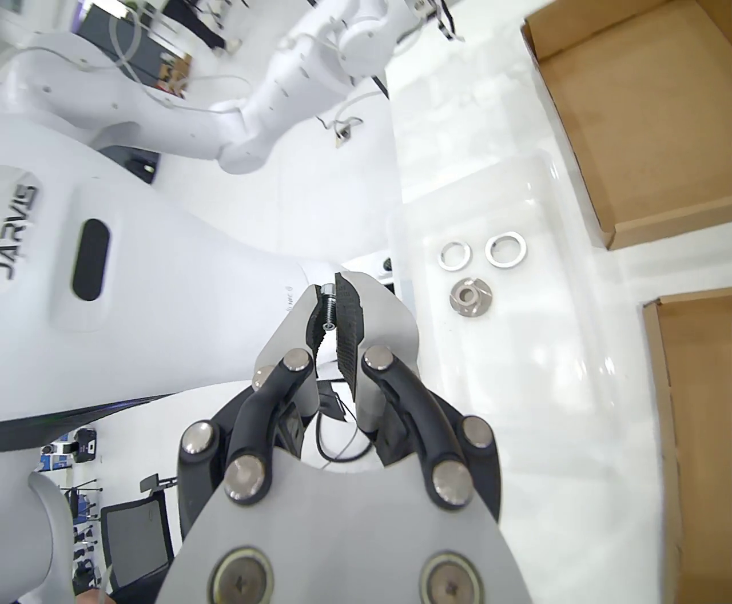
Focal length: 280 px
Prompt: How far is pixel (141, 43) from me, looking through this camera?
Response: Approximately 310.0 centimeters.

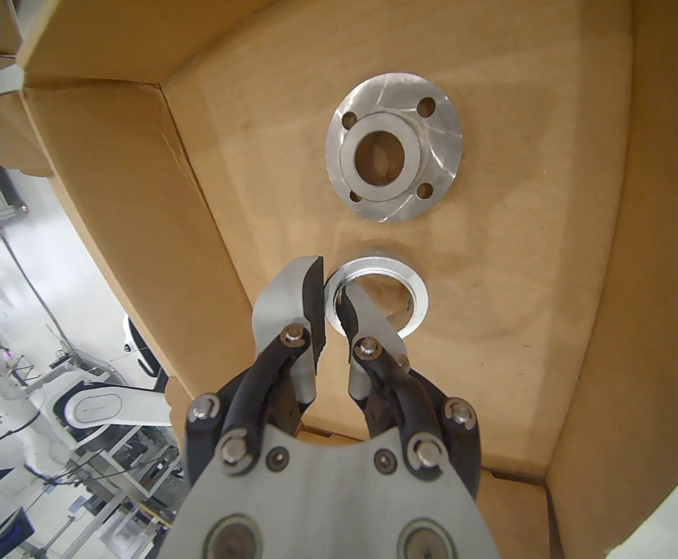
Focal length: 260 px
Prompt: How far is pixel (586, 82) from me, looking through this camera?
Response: Approximately 7.3 centimeters.

